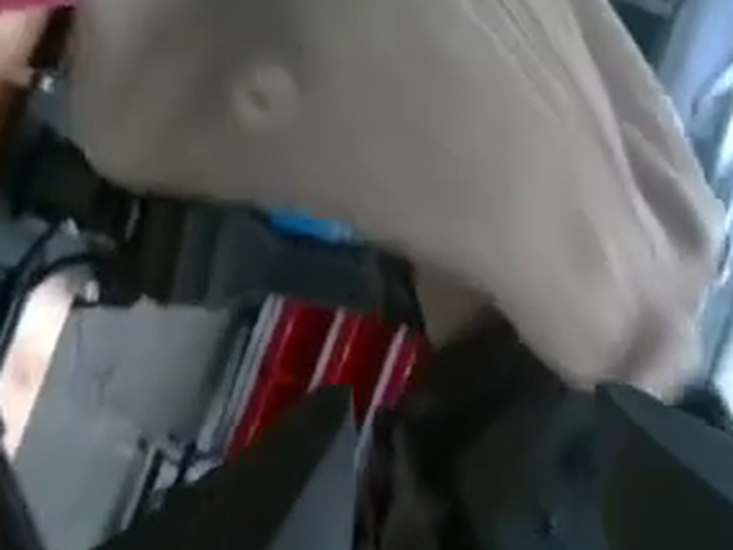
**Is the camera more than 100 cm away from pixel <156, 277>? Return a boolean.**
False

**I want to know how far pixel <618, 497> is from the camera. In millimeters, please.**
94 mm.

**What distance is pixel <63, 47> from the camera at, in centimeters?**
58.8 cm.

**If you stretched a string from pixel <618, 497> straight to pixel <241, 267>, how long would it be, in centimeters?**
46.7 cm.

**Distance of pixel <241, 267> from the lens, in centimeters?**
54.7 cm.

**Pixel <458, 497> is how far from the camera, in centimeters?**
21.2 cm.

